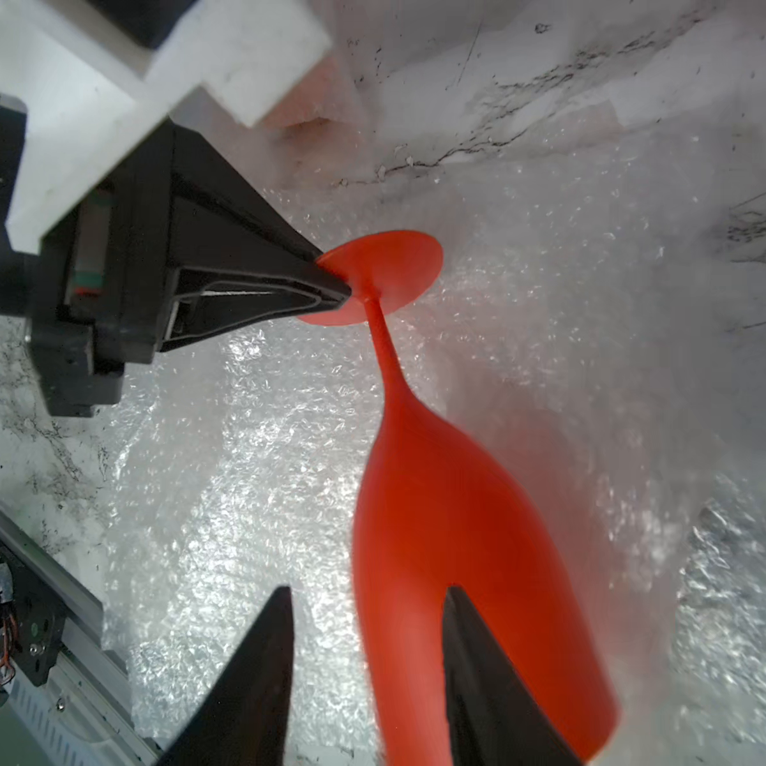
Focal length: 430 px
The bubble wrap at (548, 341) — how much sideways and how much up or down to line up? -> Jog 3.4 in right and 0.2 in up.
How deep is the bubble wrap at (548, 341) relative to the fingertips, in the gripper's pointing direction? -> 5.2 in along the approach axis.
